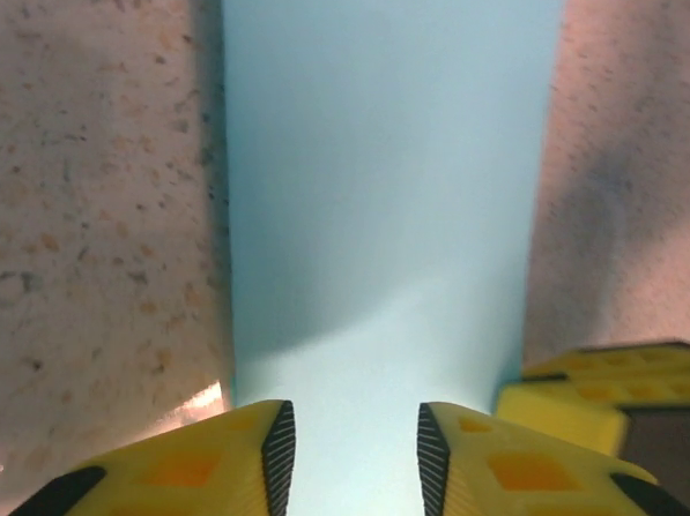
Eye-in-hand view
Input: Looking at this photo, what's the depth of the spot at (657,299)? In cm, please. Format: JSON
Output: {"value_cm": 24.0}
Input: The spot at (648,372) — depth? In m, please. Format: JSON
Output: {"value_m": 0.136}
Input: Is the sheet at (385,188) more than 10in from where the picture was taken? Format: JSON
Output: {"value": false}
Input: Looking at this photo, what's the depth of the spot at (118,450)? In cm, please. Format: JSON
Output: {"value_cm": 6.8}
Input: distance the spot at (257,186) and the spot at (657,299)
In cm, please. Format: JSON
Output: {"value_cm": 24.0}
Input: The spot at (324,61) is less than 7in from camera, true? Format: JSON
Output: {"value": true}
